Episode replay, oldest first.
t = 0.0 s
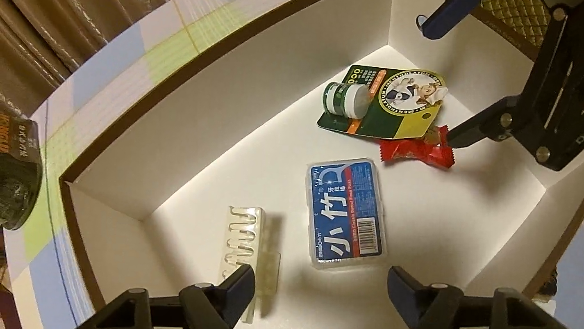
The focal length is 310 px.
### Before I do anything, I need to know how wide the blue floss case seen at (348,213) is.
About 5.5 centimeters

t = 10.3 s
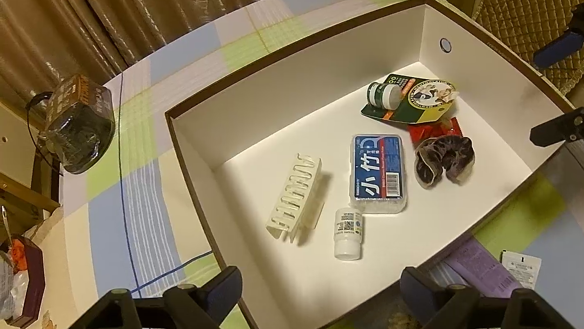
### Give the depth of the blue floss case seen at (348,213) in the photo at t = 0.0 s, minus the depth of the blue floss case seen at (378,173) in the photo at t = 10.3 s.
-8.0 centimeters

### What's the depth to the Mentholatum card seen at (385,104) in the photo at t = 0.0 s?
About 26.9 centimeters

